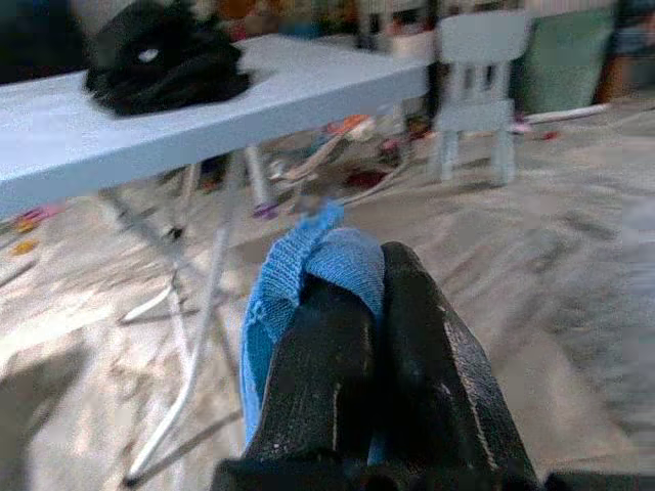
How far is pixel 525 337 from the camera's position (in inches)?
41.29

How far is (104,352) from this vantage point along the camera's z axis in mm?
1179

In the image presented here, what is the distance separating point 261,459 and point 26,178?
1.604 ft

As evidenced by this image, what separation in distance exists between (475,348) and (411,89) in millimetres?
551

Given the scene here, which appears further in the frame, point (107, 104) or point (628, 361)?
point (628, 361)

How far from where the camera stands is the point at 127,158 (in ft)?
1.503

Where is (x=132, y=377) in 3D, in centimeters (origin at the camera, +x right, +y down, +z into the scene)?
(-51.3, 36.2, 109.3)

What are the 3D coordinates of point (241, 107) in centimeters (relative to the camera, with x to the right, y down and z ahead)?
(-10.7, -16.4, 51.4)

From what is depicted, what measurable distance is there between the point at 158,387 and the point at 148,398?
0.034 m

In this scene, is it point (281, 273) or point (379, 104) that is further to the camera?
point (379, 104)

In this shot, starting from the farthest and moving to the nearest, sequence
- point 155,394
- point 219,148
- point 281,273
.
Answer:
point 155,394 > point 219,148 > point 281,273

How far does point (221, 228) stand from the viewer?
0.773 m

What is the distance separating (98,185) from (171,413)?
61.0 cm

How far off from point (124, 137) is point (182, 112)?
90 millimetres

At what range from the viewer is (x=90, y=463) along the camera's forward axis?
913mm

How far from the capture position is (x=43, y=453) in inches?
37.30

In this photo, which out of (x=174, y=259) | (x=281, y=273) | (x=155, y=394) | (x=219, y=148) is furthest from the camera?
(x=155, y=394)

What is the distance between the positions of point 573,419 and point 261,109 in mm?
874

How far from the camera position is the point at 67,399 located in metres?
1.060

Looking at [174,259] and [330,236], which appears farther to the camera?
[174,259]

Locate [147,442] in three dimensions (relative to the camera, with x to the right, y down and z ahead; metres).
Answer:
(-0.406, 0.458, 0.940)

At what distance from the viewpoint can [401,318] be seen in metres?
0.066

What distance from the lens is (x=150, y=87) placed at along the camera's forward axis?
1.814 feet
